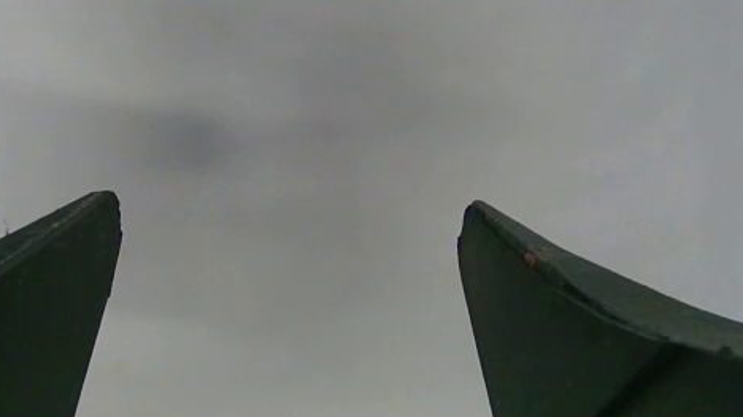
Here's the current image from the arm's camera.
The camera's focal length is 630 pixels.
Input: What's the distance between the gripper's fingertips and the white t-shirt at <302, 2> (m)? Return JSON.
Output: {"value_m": 0.089}
